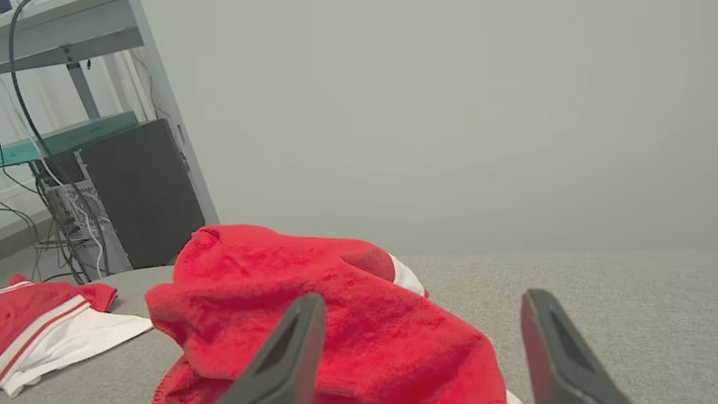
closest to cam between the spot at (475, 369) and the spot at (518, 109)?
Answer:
The spot at (475, 369)
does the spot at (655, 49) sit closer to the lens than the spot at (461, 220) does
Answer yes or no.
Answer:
Yes
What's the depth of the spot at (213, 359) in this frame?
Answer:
~10.2 in
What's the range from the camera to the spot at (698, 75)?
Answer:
~23.1 in
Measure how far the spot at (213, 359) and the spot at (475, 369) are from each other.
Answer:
~5.5 in
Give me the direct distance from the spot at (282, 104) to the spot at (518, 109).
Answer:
~15.1 in
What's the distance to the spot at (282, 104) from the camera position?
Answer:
~33.5 in
